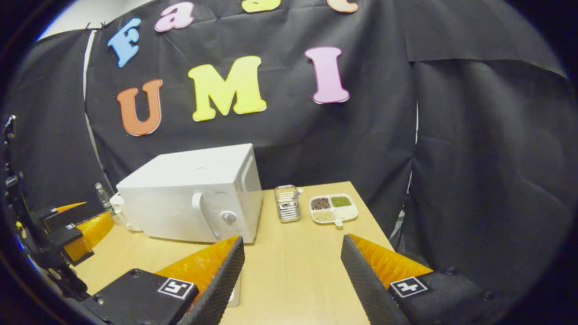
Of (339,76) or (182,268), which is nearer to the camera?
(182,268)

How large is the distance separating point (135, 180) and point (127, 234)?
30.8cm

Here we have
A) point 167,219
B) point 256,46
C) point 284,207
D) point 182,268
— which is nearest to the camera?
point 182,268

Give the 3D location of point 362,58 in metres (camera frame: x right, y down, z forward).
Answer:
(0.340, -0.545, 0.738)

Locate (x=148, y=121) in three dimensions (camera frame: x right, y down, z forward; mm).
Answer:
(-725, -239, 805)

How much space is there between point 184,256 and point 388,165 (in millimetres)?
1001

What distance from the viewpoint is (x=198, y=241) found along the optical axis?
0.527m

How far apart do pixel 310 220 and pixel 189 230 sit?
1.307 feet

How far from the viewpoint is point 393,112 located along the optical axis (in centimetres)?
82.2

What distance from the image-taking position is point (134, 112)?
2.525ft

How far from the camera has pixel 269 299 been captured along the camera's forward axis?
13.70 inches

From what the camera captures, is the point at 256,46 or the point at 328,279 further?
the point at 256,46

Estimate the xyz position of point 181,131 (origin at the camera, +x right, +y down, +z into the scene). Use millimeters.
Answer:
(-533, -177, 856)

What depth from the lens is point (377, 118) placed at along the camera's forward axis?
845 millimetres

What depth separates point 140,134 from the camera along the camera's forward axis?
2.682 feet

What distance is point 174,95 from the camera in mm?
784

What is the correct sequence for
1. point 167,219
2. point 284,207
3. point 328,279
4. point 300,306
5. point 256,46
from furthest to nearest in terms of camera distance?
point 256,46 > point 284,207 > point 167,219 > point 328,279 > point 300,306

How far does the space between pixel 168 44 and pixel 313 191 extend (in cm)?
109.7

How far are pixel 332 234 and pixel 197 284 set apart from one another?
55.4 centimetres

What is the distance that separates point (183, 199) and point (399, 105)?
3.222 ft

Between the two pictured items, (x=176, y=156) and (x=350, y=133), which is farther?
(x=350, y=133)

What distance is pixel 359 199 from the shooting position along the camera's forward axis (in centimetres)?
72.5

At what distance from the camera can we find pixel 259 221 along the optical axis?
0.659 metres
